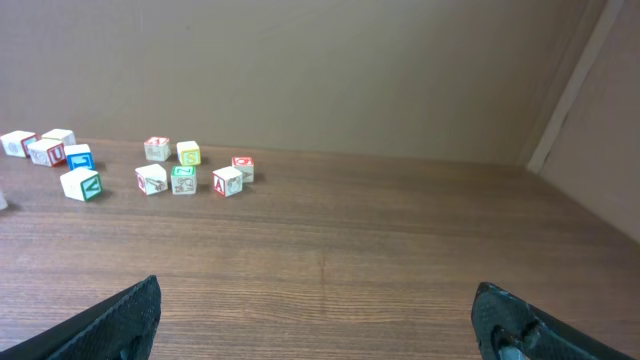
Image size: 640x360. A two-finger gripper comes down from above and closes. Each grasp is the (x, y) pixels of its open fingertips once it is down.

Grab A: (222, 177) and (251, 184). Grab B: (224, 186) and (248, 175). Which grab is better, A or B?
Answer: A

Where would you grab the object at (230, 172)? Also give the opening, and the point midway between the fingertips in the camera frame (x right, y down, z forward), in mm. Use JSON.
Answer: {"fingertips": [[216, 192], [258, 176]], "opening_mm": 77, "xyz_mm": [-115, 7, 478]}

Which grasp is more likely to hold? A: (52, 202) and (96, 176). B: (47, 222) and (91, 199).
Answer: A

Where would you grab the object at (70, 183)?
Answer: [[57, 185], [104, 198]]

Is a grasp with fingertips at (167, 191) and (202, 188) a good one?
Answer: Yes

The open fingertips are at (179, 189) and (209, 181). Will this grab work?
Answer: No

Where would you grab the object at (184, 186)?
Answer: [[169, 195], [202, 179]]

